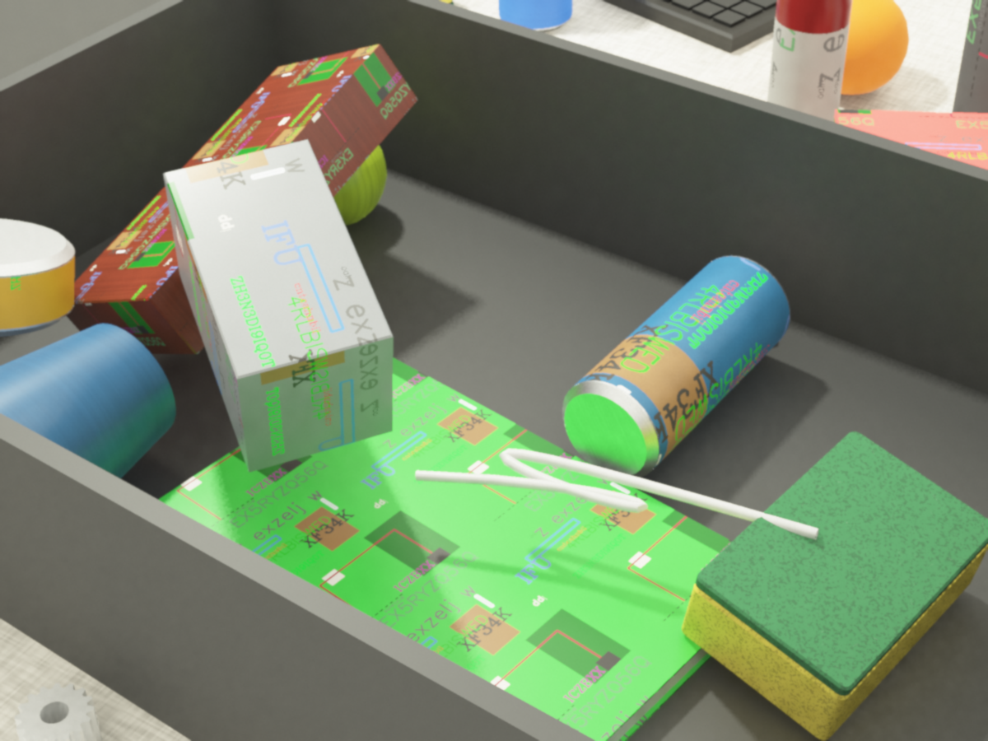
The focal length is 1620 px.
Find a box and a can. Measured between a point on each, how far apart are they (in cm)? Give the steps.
Box: pixel (281, 304), depth ≈ 66.2 cm
Can: pixel (676, 366), depth ≈ 75.0 cm
Difference in the image plane ≈ 17.3 cm
Depth difference = 75.0 - 66.2 = 8.8 cm
Distance = √(difference in the image plane² + depth difference²) = √(17.3² + 8.8²) = 19.4 cm
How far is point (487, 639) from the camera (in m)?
0.671
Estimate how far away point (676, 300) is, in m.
0.792
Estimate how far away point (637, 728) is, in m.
0.648
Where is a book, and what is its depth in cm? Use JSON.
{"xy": [480, 556], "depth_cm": 70.9}
